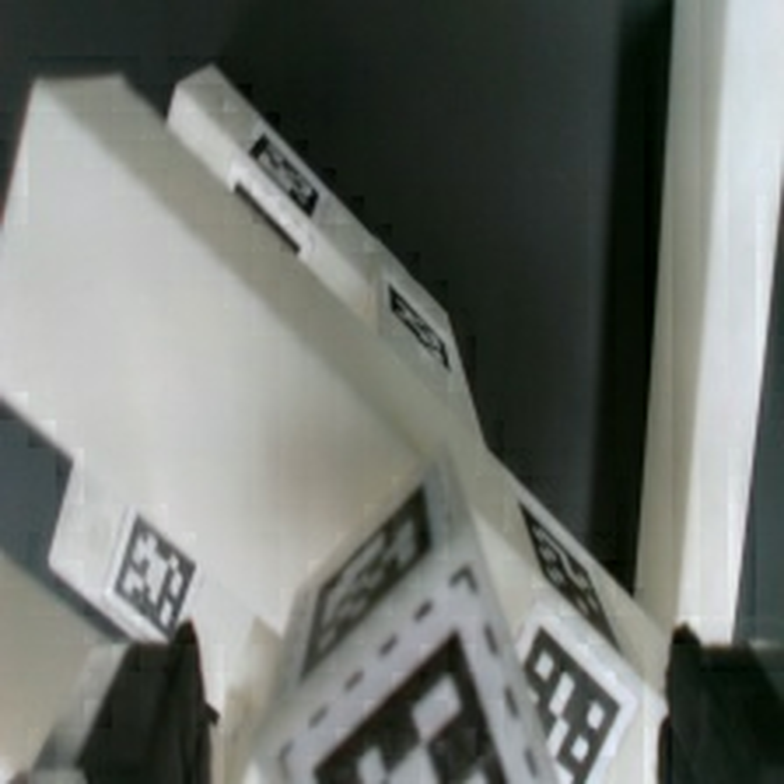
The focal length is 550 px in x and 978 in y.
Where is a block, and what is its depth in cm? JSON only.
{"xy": [397, 656], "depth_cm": 6.1}
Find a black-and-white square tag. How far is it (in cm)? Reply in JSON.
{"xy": [152, 579], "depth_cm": 17.1}
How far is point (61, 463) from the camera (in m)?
0.198
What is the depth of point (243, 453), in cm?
9.3
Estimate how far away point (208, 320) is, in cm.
8.9
